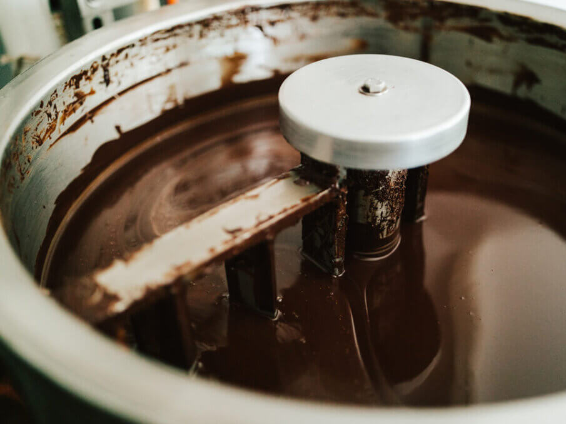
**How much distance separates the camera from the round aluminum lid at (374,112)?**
50 cm, roughly.

